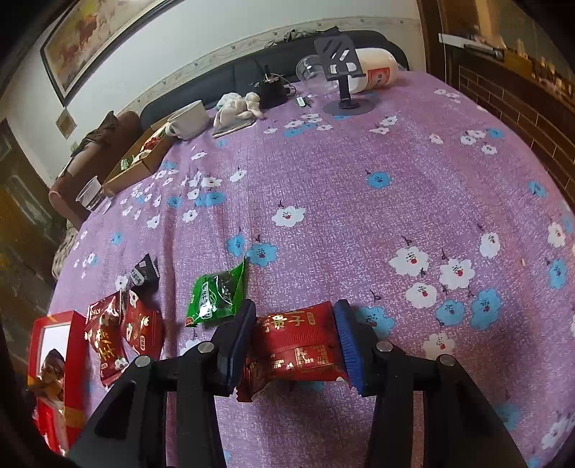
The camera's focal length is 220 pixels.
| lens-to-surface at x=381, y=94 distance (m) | 0.292 |
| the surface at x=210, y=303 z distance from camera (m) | 0.140 |
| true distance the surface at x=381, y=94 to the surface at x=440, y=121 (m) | 0.140 |
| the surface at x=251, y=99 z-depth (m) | 0.339 |
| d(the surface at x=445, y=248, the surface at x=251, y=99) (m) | 0.392 |
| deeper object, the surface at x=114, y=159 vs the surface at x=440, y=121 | surface at x=114, y=159 |
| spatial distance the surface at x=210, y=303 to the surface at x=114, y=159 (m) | 1.636 |
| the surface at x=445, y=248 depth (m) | 0.129 |
